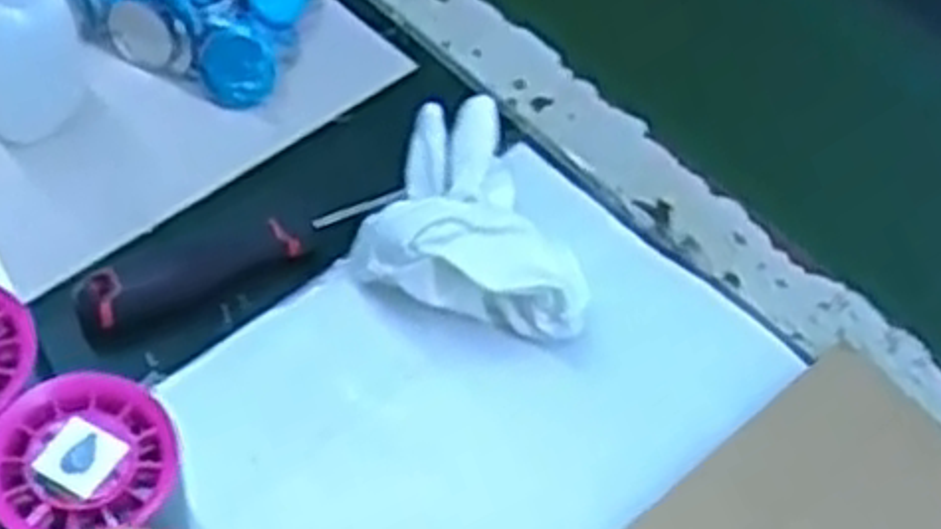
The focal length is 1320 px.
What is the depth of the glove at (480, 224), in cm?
49.9
